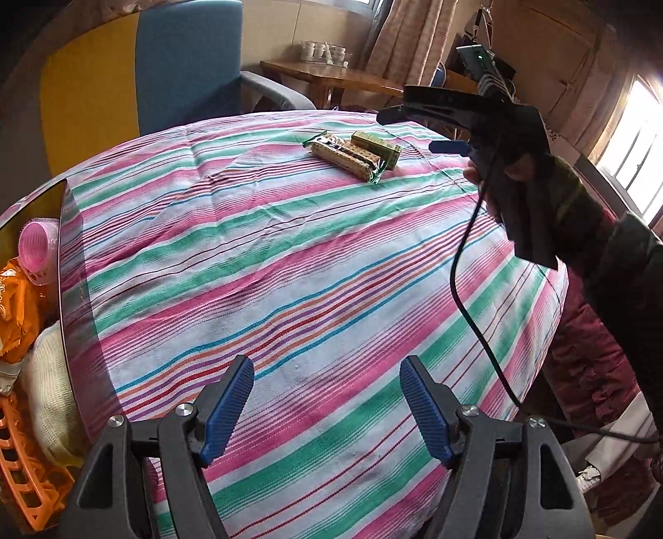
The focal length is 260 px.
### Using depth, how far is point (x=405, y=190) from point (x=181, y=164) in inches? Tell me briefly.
About 11.0 inches apart.

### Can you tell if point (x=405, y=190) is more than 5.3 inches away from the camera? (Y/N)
Y

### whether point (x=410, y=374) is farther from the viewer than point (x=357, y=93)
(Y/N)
N

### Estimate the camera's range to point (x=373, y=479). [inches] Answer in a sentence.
It's roughly 4.4 inches from the lens.

